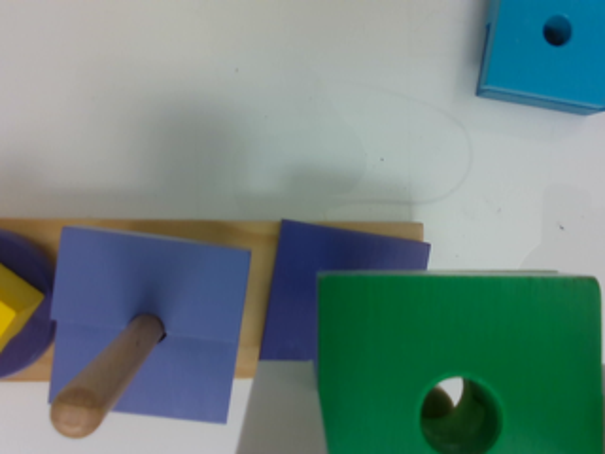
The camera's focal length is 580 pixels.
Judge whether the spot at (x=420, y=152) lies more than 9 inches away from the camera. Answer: Yep
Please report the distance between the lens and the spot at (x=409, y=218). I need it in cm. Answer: 33.9 centimeters
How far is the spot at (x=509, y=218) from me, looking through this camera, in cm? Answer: 34.3 centimeters
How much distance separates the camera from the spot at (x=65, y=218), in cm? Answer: 31.6 centimeters
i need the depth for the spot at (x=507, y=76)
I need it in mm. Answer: 315 millimeters
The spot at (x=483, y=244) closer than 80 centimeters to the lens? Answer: Yep
